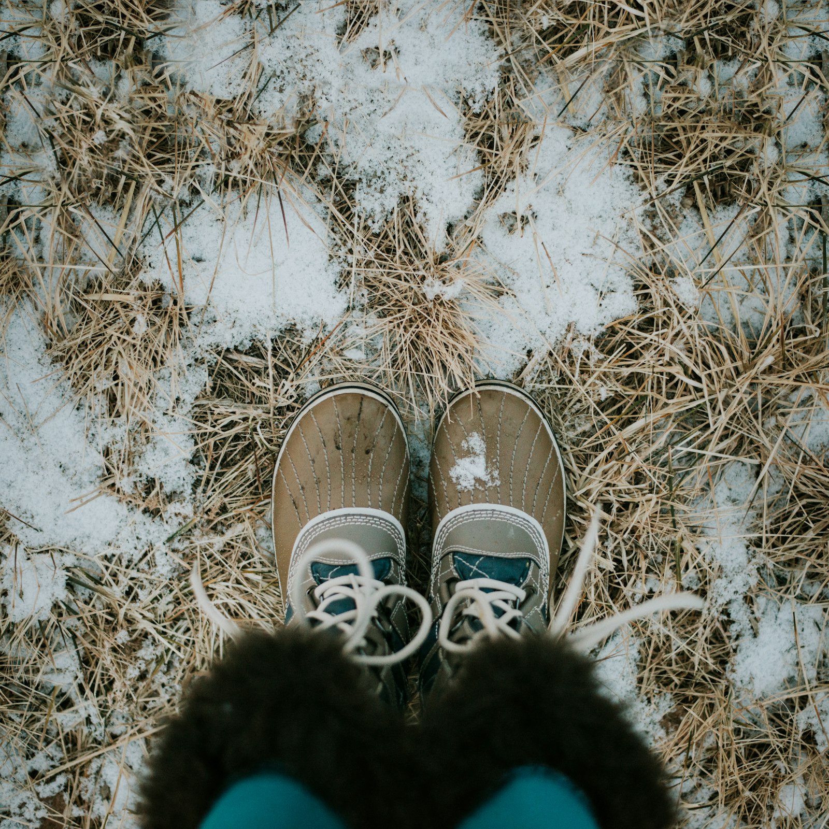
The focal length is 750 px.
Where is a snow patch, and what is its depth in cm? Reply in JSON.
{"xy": [473, 466], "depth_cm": 58.7}
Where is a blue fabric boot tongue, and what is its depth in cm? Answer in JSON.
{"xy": [346, 570], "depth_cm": 57.3}
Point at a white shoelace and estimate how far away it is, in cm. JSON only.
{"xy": [565, 609], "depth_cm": 49.6}
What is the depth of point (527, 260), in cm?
56.6
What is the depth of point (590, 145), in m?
0.557
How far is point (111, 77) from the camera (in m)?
0.557
